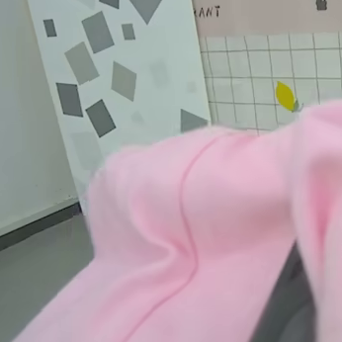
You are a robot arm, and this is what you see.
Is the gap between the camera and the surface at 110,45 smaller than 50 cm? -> no
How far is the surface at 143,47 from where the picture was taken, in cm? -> 112.0 cm
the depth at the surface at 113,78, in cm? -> 123.1 cm
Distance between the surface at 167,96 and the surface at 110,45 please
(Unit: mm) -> 191 mm
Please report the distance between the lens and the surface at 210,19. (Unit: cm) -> 96.0 cm
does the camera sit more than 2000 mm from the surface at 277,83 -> no
